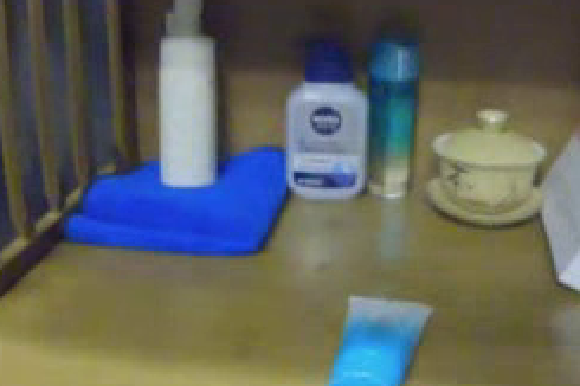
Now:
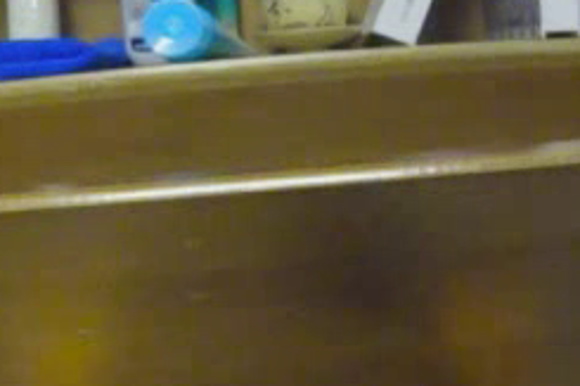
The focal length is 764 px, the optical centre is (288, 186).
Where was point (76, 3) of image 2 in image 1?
[237, 109]
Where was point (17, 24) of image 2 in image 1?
[170, 144]
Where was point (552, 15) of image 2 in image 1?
out of view
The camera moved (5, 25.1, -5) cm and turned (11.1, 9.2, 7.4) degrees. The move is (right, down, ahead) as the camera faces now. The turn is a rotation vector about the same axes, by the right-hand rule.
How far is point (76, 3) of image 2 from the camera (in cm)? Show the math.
Same point in image 1: (237, 109)
Lens distortion: too large to triangulate
Estimated depth ≈ 67.0 cm
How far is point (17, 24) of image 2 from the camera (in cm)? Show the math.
Same point in image 1: (170, 144)
Lens distortion: too large to triangulate
Estimated depth ≈ 61.5 cm
